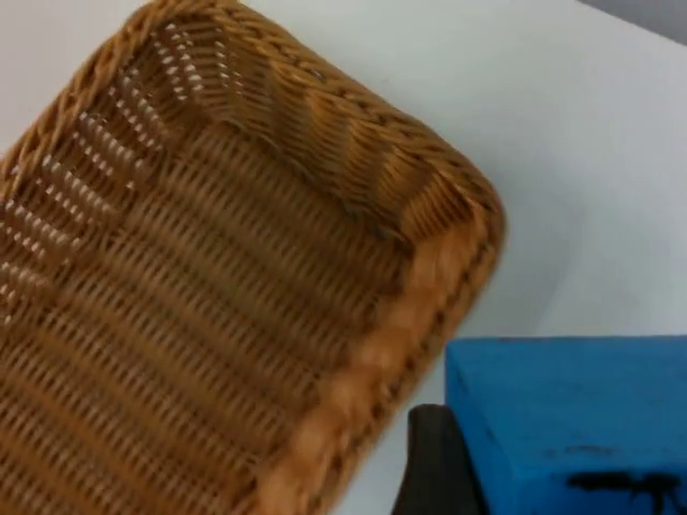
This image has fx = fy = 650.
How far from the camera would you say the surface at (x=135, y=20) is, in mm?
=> roughly 297mm
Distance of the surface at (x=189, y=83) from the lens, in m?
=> roughly 0.325m
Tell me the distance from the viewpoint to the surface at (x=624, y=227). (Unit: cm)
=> roughly 34.0cm
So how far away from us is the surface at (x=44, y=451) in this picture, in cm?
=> roughly 30.5cm
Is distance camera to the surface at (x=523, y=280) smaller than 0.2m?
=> no
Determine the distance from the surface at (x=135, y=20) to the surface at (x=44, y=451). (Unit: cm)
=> roughly 20.1cm
